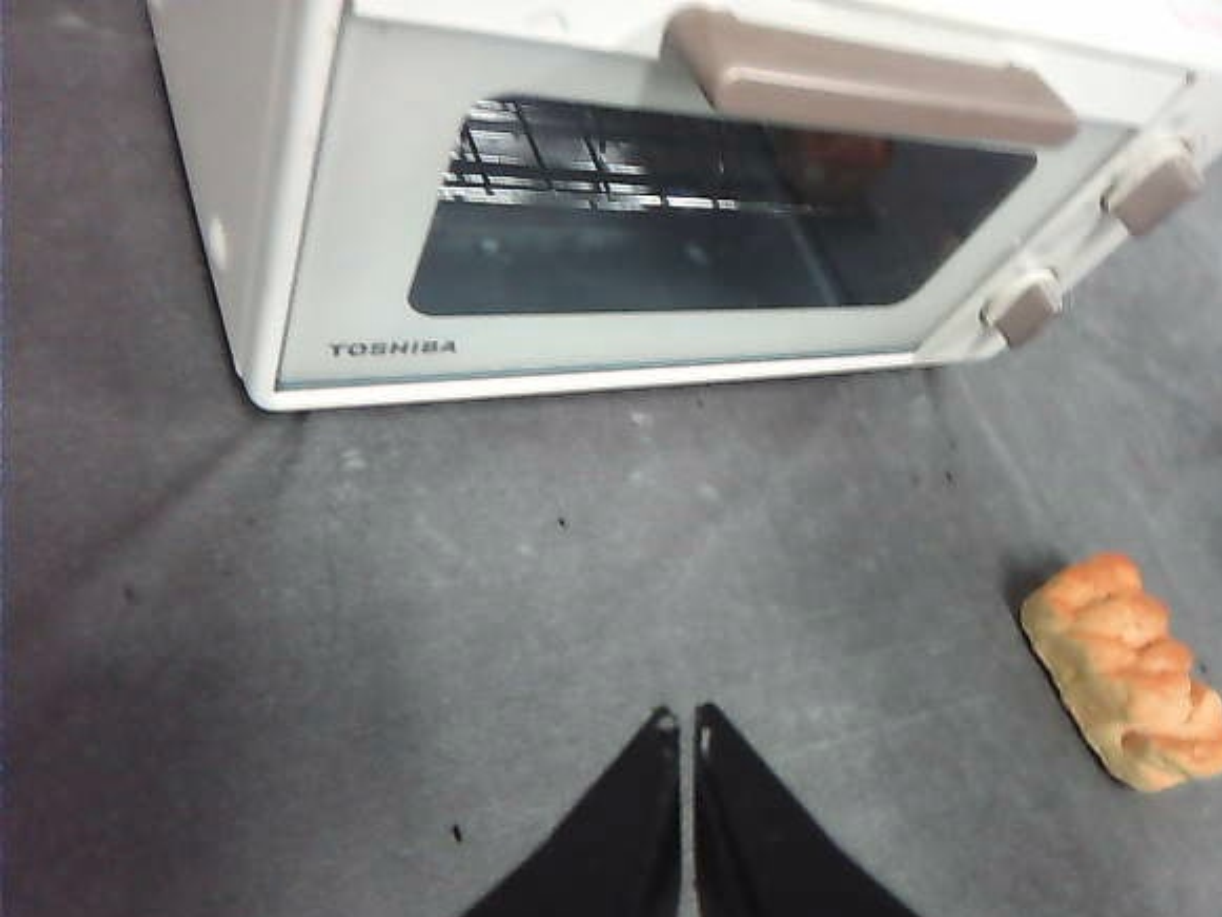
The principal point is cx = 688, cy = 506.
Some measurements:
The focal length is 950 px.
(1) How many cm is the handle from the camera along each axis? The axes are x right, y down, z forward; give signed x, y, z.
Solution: (4.5, -10.7, 24.1)
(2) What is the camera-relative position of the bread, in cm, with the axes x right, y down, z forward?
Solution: (19.0, 7.1, 41.1)
